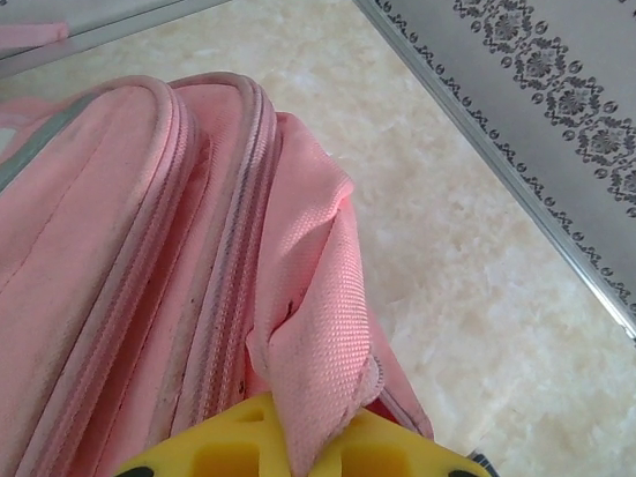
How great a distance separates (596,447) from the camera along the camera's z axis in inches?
18.86

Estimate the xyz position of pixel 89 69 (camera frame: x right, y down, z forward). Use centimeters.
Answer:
(-22.9, -16.8, 44.5)

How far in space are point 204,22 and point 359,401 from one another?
534 mm

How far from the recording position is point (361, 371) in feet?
0.25

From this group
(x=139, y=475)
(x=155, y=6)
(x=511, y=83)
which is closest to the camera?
(x=139, y=475)

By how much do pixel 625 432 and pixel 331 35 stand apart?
56.9 cm

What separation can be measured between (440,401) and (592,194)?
13.74 inches

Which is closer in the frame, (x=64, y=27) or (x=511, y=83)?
(x=64, y=27)

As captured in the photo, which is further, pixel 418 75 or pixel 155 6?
pixel 418 75

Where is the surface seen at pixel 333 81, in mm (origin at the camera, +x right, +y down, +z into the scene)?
(17, -186, 543)

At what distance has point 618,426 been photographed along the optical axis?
1.634 ft

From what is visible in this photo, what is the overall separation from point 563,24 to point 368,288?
372 millimetres

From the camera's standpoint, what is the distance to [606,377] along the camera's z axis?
51.8cm

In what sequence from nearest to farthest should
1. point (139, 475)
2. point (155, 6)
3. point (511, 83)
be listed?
point (139, 475)
point (155, 6)
point (511, 83)

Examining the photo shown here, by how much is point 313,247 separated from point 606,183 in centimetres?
60.1

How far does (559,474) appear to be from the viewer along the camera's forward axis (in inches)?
17.82

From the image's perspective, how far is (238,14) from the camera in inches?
21.00

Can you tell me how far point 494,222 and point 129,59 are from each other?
44.5cm

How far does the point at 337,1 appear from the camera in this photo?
0.60 meters

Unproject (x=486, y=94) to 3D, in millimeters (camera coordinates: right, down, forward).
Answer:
(230, -197, 631)

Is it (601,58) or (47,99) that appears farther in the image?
(601,58)

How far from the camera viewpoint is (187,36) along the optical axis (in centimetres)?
49.8

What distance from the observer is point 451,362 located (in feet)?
1.51
